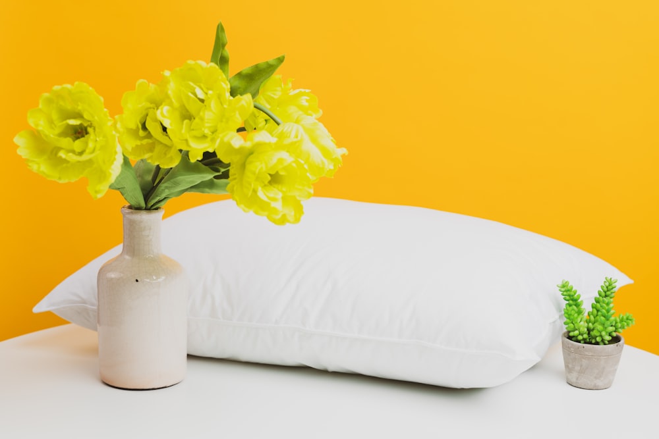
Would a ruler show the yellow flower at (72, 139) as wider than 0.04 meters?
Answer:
Yes
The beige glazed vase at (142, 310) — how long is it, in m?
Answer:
0.18 meters
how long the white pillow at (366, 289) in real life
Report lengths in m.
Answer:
0.64 meters
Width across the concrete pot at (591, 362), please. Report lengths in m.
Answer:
0.06 meters
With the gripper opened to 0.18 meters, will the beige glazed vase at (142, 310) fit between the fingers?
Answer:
Yes
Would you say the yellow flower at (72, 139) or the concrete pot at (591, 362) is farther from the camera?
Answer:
The concrete pot
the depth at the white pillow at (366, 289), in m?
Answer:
1.32 meters
